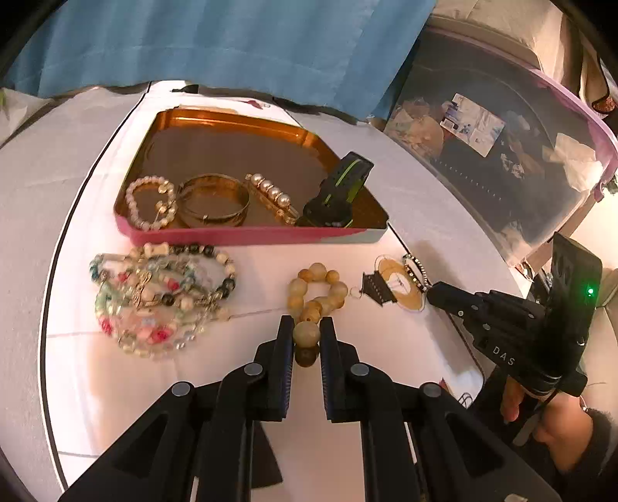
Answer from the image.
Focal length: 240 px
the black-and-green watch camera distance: 7.1 inches
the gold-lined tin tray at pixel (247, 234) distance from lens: 6.3 inches
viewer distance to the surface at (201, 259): 5.6 inches
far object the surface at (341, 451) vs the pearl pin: The pearl pin
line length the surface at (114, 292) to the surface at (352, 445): 6.2 inches
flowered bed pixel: Not found
